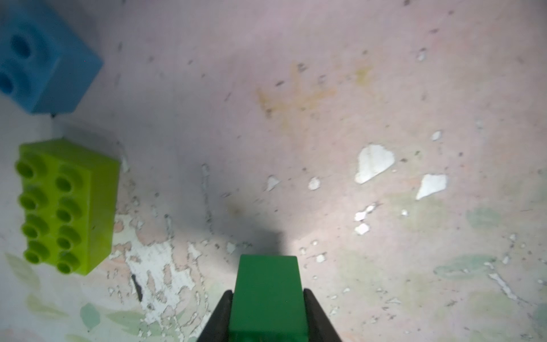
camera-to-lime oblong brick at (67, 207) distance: 9.1 cm
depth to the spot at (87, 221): 9.6 cm
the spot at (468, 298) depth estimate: 12.7 cm
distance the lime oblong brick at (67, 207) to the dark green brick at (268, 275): 10.0 cm
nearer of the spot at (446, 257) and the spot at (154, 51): the spot at (154, 51)
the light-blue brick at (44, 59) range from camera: 7.2 cm
